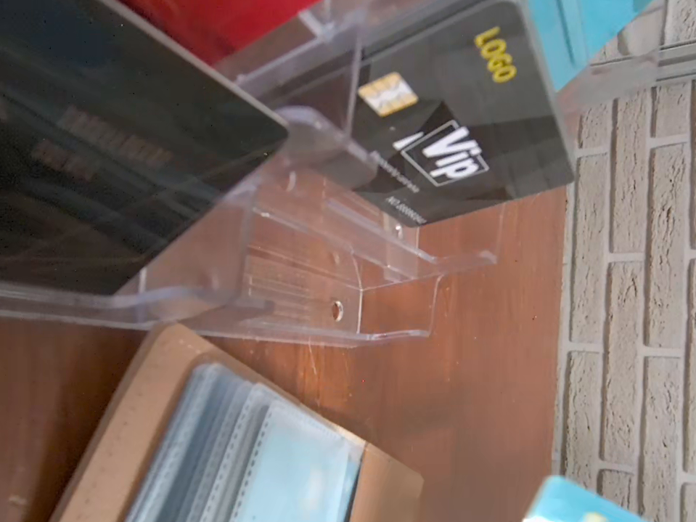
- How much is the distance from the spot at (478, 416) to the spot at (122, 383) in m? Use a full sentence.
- The 3D distance between the spot at (478, 416) and the spot at (122, 383) comes to 0.291 m.
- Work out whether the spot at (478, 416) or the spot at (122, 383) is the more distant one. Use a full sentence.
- Given the spot at (478, 416) and the spot at (122, 383), the farther one from the lens is the spot at (478, 416).
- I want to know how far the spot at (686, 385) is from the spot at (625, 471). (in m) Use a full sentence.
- distance from the spot at (686, 385) to the spot at (625, 471) is roughly 0.131 m
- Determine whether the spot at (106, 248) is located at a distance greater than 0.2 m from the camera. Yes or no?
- no
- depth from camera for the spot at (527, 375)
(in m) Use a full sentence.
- The spot at (527, 375) is at a depth of 0.490 m.
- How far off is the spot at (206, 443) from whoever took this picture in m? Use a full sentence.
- Along the camera's viewing axis, the spot at (206, 443) is 0.105 m out.
